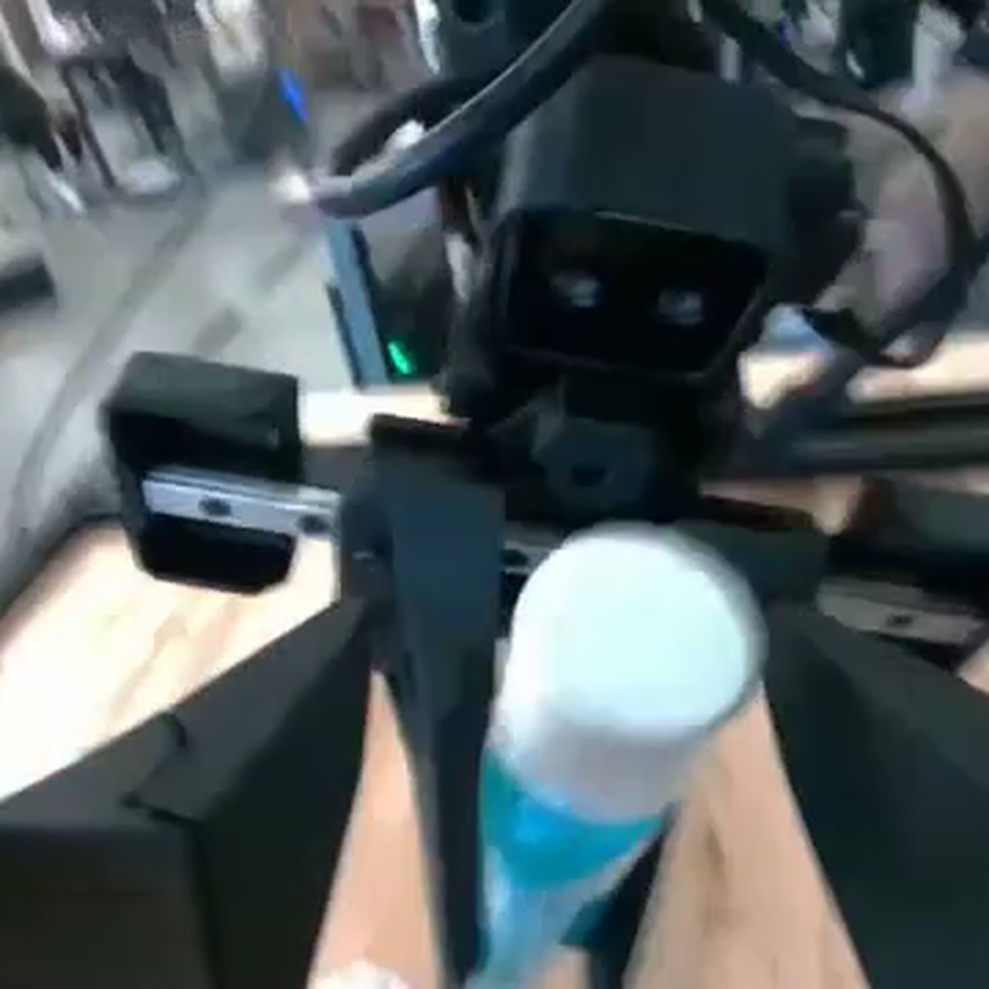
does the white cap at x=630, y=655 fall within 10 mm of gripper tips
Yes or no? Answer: no
